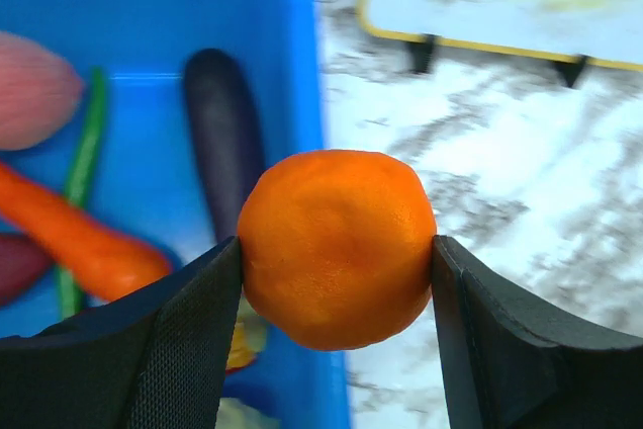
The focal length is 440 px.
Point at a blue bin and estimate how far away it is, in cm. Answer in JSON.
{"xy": [123, 4], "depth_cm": 25.8}
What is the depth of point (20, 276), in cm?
25.7
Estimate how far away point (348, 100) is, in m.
0.363
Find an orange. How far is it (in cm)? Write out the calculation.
Pixel: (335, 219)
Edge pixels: (328, 150), (350, 348)
Size in pixels = √((350 - 328)² + (348 - 150)²) = 199 px
True size ≈ 6.4 cm
Depth = focal length × true size / size in pixels = 440 × 6.4 / 199 = 14.2 cm
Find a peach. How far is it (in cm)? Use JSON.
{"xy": [5, 89], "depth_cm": 24.3}
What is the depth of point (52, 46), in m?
0.280
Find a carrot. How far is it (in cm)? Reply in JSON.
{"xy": [114, 264], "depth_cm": 25.3}
